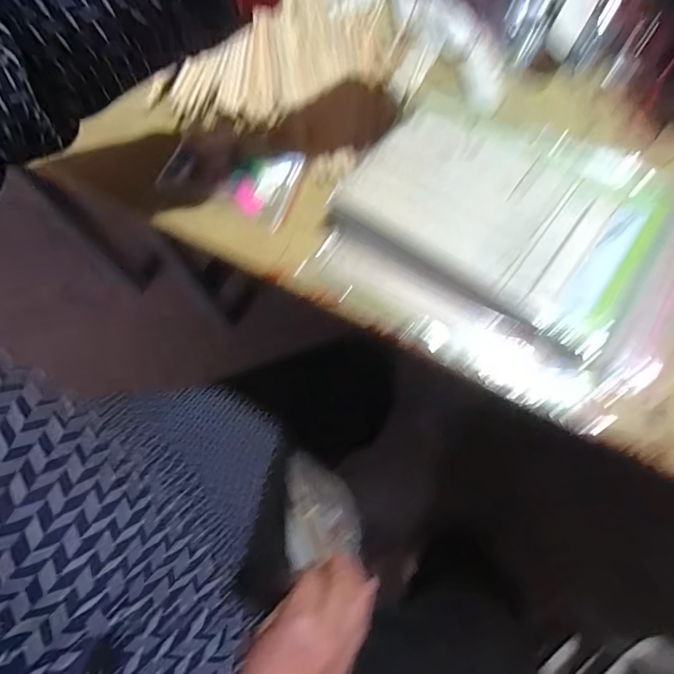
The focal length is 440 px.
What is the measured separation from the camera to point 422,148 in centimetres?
34.6

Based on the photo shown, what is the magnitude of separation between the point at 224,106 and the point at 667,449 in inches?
17.33

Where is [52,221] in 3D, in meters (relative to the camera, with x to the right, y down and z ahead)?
(-0.542, -0.220, 0.865)

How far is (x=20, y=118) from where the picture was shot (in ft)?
0.861

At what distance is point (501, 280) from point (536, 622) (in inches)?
19.86

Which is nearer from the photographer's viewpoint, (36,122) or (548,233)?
(36,122)

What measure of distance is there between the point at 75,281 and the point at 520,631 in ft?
3.416

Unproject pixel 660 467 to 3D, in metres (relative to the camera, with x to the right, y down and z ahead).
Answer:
(0.210, 0.084, 0.270)

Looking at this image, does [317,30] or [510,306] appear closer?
[510,306]

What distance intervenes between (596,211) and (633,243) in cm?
3.5

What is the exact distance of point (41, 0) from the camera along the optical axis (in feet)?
0.788

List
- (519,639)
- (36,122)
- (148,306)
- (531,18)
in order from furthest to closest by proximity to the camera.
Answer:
(148,306) > (519,639) > (531,18) > (36,122)

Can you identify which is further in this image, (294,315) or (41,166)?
(294,315)

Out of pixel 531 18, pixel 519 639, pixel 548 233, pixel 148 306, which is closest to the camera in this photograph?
pixel 548 233

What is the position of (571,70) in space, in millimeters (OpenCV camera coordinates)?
(214, -243, 391)

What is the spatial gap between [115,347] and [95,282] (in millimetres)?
176

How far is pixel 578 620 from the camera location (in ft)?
1.739

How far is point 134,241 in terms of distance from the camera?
0.950 m

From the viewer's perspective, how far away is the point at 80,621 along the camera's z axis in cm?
17.1

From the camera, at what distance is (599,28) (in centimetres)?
37.8

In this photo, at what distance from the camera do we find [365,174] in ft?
1.127

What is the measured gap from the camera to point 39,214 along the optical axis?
2.774ft

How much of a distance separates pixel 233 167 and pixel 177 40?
0.319ft
